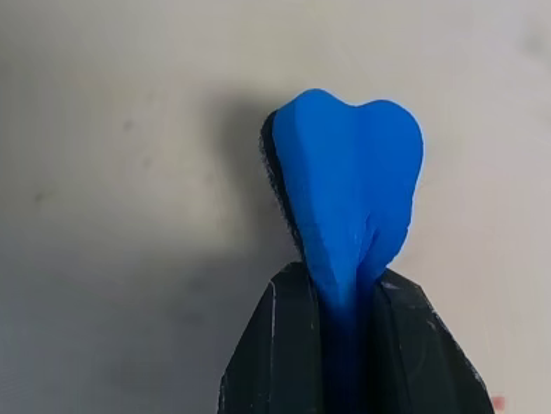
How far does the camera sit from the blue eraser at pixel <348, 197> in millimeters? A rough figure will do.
108 mm
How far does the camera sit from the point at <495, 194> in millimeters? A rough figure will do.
128 mm
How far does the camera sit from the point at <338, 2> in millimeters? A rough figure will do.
135 mm
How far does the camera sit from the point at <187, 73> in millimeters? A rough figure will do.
126 mm
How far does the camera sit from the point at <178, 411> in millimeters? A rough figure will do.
107 mm
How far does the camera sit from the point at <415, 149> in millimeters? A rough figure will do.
115 mm
